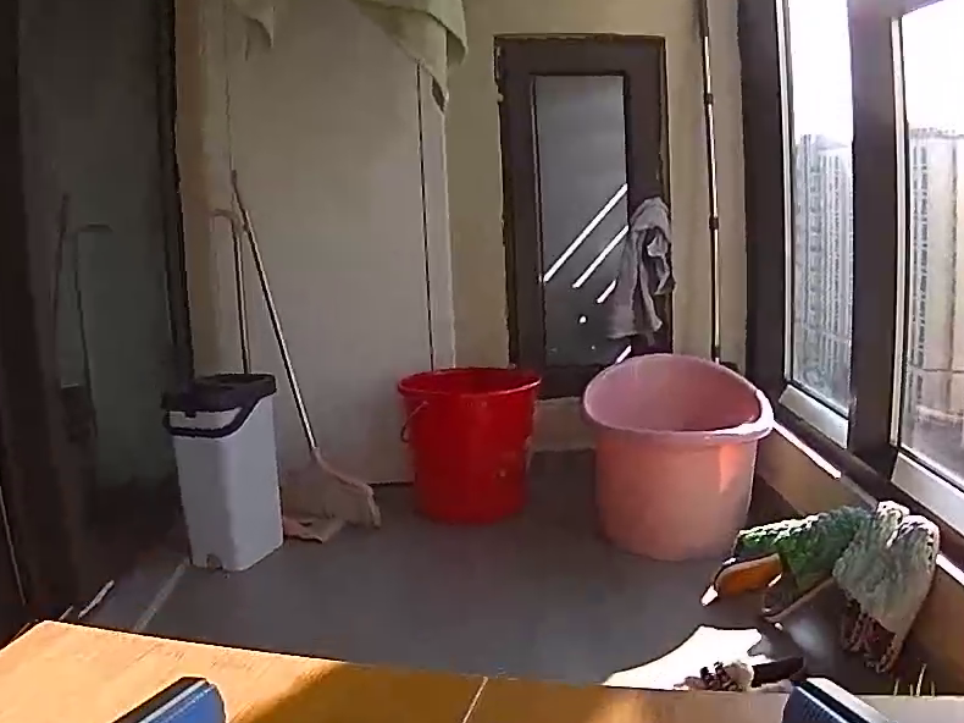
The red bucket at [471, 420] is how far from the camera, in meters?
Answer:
2.087
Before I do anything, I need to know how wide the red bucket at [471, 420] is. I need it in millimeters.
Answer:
282
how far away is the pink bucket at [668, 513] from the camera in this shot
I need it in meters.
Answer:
1.883
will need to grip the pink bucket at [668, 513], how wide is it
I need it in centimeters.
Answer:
34.3
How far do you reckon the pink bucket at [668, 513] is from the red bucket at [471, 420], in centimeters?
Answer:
50.6
